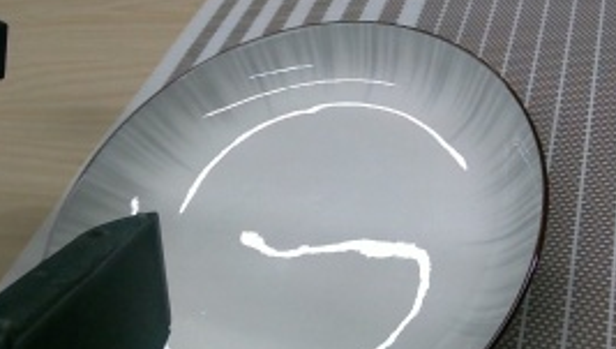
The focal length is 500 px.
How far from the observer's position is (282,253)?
0.656 ft

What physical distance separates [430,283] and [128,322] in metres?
0.11

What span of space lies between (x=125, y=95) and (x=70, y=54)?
0.08 meters

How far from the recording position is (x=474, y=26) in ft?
0.80

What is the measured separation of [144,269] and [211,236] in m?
0.14

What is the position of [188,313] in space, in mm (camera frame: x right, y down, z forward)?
(-46, 54, 198)

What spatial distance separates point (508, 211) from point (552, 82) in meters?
0.08

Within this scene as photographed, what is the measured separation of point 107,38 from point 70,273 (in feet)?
1.04

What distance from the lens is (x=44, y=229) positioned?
0.26m

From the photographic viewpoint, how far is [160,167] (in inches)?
9.23

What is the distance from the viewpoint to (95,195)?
21.8cm

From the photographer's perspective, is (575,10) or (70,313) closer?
(70,313)

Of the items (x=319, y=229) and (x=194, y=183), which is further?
(x=194, y=183)

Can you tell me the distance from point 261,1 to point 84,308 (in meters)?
0.28

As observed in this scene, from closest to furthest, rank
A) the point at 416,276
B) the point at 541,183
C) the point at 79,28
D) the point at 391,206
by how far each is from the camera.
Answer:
1. the point at 541,183
2. the point at 416,276
3. the point at 391,206
4. the point at 79,28

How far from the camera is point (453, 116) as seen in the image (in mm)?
195

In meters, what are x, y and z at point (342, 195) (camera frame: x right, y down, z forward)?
(0.015, 0.009, 0.204)

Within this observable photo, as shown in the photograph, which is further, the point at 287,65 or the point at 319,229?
the point at 287,65

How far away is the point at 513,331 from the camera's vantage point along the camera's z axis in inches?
6.05

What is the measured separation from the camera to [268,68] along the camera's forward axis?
0.24m

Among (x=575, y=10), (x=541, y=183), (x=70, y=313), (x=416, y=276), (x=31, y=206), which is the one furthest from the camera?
(x=31, y=206)

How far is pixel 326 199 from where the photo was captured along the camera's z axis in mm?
207

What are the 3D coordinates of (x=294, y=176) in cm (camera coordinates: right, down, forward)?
(-0.5, 0.1, 22.0)
